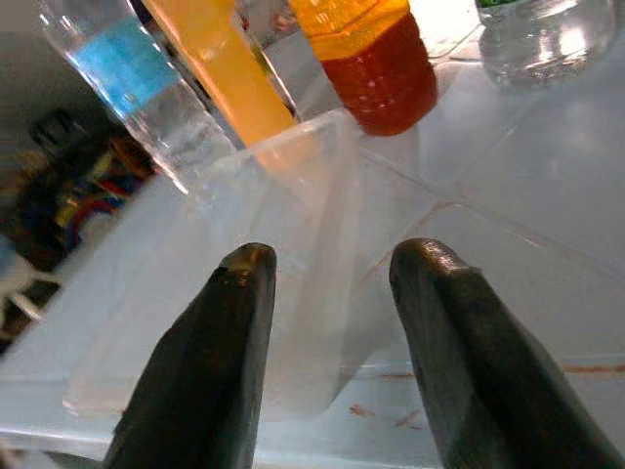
(1) What's the distance from my viewpoint to the spot at pixel (449, 278)? I need it in centimeters. Round it. Tell me briefly.
Solution: Estimated at 7 cm.
(2) What's the distance from my viewpoint to the spot at pixel (185, 138)? I need it in centimeters. Round it. Tell me briefly.
Solution: Estimated at 33 cm.
(3) What's the distance from my viewpoint to the spot at pixel (58, 378)? I need it in centimeters. Round it. Tell me briefly.
Solution: Estimated at 26 cm.
